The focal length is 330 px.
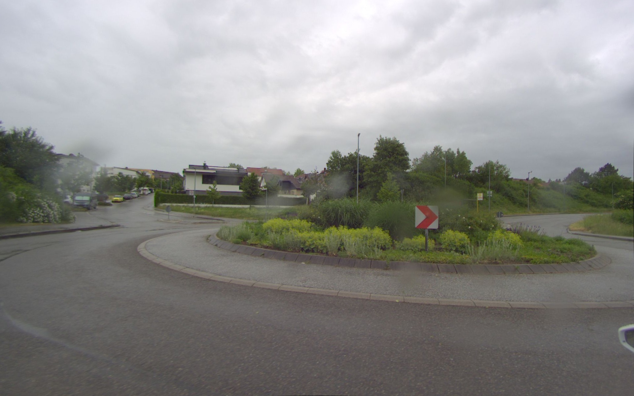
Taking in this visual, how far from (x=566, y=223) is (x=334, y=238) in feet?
103

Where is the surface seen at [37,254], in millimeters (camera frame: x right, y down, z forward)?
(-6689, 1231, 7705)

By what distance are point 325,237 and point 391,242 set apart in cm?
215

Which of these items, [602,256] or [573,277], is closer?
[573,277]

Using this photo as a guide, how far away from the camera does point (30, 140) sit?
2892cm

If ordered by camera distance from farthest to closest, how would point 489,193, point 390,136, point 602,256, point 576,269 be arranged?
point 489,193
point 390,136
point 602,256
point 576,269

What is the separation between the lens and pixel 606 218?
91.2 ft

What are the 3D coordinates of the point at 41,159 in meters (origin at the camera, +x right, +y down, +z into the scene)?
(-24.95, -3.54, 29.15)

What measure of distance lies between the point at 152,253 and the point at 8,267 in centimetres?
253

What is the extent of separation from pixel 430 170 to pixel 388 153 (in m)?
12.8

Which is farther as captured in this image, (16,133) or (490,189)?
(490,189)

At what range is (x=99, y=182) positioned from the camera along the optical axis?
60.7 m

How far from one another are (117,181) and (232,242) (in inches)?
3161

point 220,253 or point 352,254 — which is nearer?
point 352,254

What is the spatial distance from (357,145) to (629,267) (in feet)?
174

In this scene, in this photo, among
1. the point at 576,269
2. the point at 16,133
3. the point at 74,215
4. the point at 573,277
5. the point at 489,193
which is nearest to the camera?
the point at 573,277

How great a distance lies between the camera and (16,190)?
18.4 meters

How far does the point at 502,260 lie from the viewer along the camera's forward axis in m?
6.98

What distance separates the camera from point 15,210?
714 inches

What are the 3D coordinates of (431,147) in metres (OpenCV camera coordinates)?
(18.86, -8.65, 54.80)

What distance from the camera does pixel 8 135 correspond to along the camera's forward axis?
2839 centimetres

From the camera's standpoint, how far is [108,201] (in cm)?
6087

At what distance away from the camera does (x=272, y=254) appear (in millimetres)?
7616
